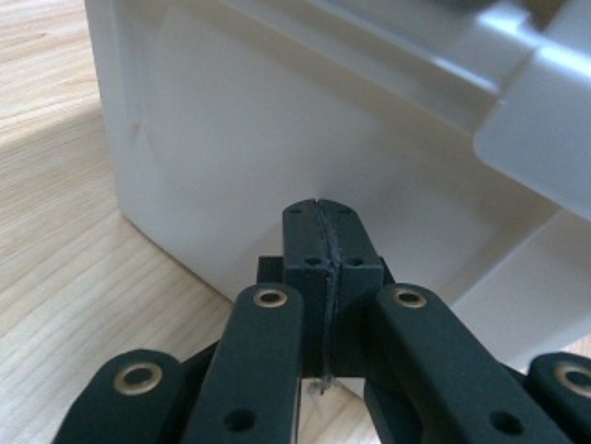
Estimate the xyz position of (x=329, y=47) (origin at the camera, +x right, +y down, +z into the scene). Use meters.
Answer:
(0.006, -0.033, 0.077)

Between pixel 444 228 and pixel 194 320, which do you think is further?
pixel 194 320

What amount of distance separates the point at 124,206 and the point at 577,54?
0.545 feet

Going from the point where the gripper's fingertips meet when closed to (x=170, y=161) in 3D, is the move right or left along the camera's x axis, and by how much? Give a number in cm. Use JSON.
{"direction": "left", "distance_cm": 4.8}

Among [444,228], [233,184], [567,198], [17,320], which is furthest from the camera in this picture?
[17,320]

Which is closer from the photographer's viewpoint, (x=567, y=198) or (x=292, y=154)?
(x=567, y=198)

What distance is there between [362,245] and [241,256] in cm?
7.2

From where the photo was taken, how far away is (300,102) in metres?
0.09

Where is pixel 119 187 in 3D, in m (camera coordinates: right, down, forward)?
(-0.077, -0.015, 0.171)

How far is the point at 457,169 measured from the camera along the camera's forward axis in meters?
0.08

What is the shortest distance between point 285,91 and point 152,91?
0.163 feet

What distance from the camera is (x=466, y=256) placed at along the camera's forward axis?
88 mm

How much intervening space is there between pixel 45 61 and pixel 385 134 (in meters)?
0.26

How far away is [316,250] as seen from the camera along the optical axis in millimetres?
81

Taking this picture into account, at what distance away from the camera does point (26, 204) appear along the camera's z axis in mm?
175

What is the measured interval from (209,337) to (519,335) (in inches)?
4.27

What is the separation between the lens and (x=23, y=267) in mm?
156

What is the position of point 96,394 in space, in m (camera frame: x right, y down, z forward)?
(-0.027, 0.023, 0.053)

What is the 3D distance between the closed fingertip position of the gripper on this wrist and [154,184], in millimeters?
76

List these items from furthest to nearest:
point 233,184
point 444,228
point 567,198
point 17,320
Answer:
point 17,320, point 233,184, point 444,228, point 567,198

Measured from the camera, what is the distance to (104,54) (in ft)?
0.39

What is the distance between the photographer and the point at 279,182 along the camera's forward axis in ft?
0.35

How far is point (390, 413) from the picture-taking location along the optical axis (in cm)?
7.1

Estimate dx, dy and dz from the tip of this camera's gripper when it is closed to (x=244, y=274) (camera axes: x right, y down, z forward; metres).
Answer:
(-0.024, 0.013, 0.040)

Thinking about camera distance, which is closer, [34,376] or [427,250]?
[427,250]

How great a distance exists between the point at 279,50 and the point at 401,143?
0.105 ft

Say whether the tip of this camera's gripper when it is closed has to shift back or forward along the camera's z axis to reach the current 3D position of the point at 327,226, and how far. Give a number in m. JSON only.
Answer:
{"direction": "back", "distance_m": 0.023}
